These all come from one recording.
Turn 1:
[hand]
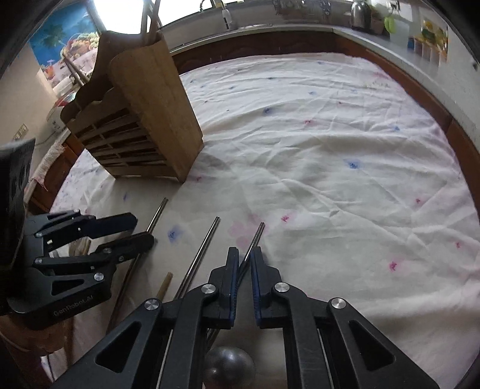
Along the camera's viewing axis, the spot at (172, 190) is 179 millimetres out.
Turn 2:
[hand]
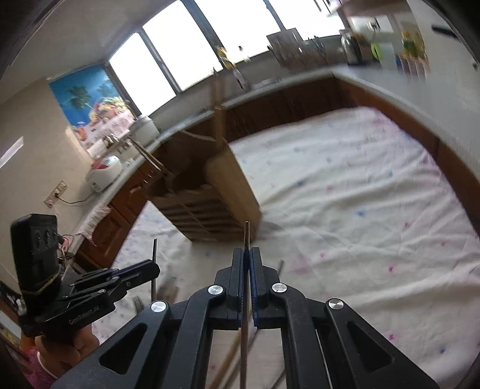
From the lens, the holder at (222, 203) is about 236 millimetres away.
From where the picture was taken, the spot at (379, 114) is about 355 millimetres away.
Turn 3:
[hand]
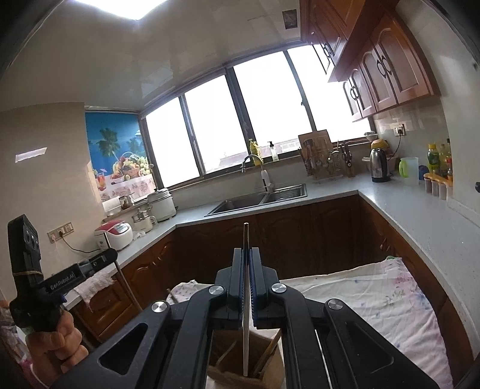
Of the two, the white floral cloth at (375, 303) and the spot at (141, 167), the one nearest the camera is the white floral cloth at (375, 303).
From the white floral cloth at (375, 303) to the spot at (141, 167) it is 2478 millimetres.
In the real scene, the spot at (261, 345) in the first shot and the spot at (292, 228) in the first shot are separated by 86 millimetres, point to point.
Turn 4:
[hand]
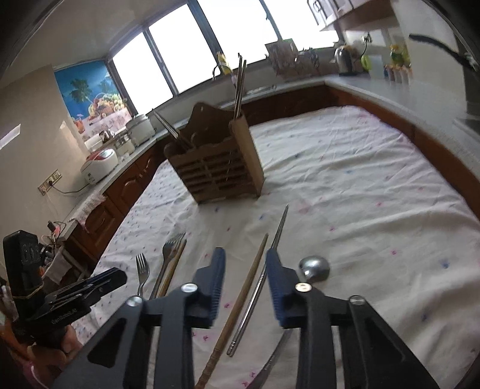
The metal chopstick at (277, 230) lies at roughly 252 millimetres from the camera.
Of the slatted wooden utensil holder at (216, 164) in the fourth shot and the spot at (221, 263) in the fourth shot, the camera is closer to the spot at (221, 263) in the fourth shot.
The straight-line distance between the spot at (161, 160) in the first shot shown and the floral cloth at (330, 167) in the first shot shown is 155 millimetres.
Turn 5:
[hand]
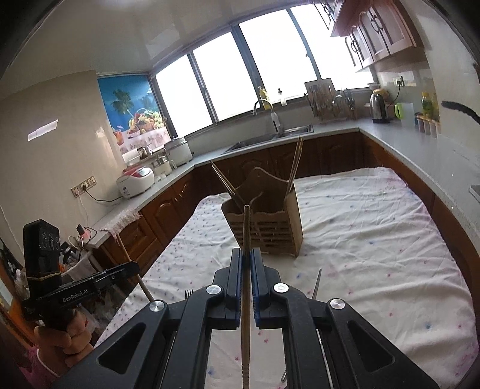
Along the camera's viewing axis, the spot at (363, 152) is 1112 millimetres out.
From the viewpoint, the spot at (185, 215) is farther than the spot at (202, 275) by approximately 1068 millimetres.
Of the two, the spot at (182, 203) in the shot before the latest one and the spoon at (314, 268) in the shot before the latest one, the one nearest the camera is the spoon at (314, 268) in the shot before the latest one.
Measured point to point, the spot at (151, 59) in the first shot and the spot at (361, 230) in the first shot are 212 millimetres apart.
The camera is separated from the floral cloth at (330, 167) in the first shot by 149 millimetres.
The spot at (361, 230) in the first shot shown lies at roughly 115 millimetres from the camera.
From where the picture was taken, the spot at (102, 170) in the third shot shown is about 1483 millimetres away.
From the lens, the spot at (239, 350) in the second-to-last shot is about 145 millimetres away.
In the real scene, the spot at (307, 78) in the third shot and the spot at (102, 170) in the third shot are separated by 2332 millimetres, point to point.
